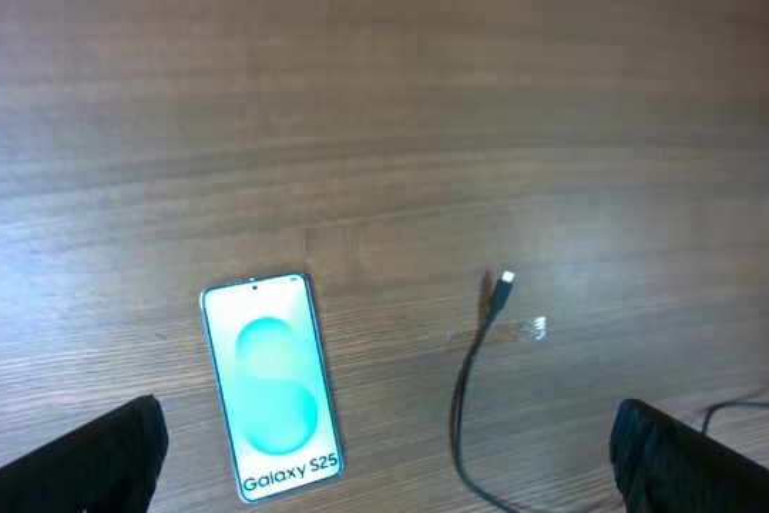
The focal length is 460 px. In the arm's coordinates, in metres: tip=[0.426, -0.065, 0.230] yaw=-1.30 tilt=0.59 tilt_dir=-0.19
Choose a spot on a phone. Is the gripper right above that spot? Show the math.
Phone: pixel (257, 311)
Going straight down, the gripper lands at: (297, 327)
Gap right in the image ≈ -0.027 m
Gap up in the image ≈ 0.012 m
Image right, in the arm's axes = (cos(yaw), sin(yaw)) = (cos(-1.30), sin(-1.30)) = (0.267, -0.964)
Image up, in the arm's axes = (-sin(yaw), cos(yaw)) = (0.964, 0.267)
Move = gap right × image right + gap up × image up = -0.027 × (0.267, -0.964) + 0.012 × (0.964, 0.267) = (0.004, 0.029) m
New position = tip + move = (0.426, -0.065) + (0.004, 0.029) = (0.430, -0.036) m
Distance to move = √(0.004² + 0.029²) = 0.029 m
Lined up (within 0.02 m)? 0.029 ≥ 0.02, so no
